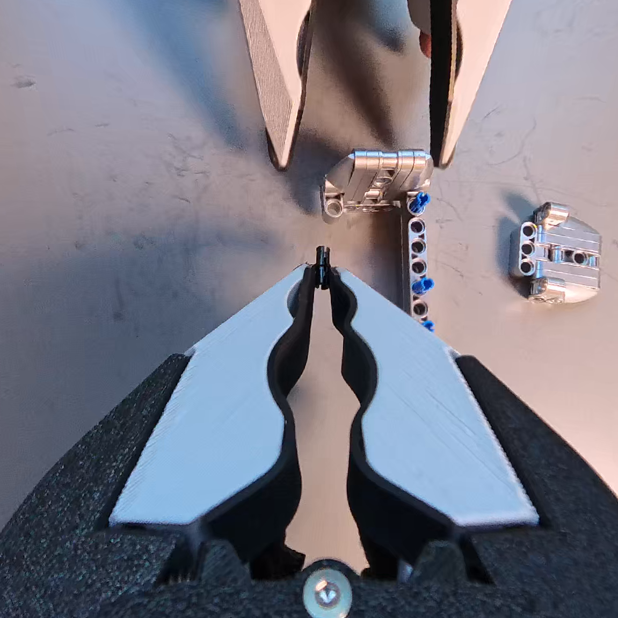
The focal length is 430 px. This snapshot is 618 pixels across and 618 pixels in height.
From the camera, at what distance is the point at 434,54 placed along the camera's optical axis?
15.4 centimetres

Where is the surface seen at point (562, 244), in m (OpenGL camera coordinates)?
(0.109, 0.027, -0.179)

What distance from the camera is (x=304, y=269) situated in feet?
0.439

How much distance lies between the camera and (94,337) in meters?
0.164

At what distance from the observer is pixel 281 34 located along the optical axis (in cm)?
13.3

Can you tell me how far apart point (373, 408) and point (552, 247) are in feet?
0.469

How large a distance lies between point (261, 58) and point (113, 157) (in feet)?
0.244

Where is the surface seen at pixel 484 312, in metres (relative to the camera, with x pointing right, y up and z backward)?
(0.076, -0.002, -0.180)

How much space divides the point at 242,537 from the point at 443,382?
48 mm

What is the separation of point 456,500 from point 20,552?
6.3cm

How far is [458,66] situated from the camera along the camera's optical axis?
0.145 metres

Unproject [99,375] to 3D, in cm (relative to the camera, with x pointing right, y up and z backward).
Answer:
(-7.6, -2.5, -16.2)

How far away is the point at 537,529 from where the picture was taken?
0.061 metres

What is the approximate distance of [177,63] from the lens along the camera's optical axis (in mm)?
185

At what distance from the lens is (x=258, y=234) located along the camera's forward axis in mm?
176

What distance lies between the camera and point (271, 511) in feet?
0.229
